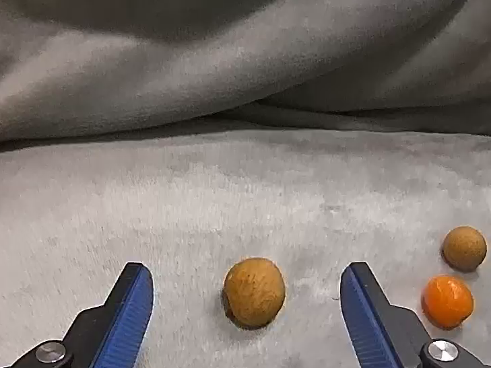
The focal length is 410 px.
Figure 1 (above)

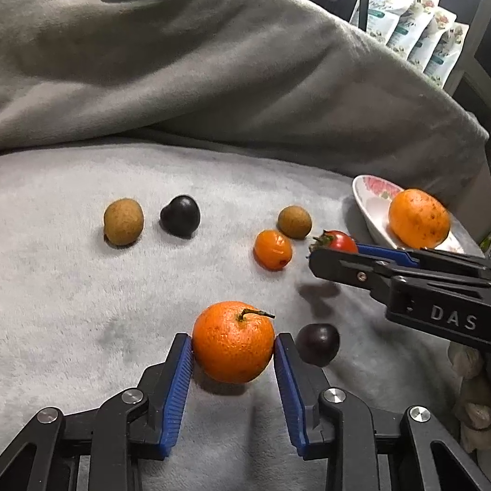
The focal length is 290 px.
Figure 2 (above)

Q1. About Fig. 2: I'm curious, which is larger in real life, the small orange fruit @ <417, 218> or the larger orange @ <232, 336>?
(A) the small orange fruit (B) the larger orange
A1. (A) the small orange fruit

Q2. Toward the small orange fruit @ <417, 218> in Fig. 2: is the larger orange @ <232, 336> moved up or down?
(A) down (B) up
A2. (B) up

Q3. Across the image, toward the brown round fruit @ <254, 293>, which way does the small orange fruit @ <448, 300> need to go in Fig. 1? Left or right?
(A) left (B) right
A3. (A) left

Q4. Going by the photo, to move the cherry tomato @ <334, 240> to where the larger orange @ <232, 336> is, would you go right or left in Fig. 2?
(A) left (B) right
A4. (A) left

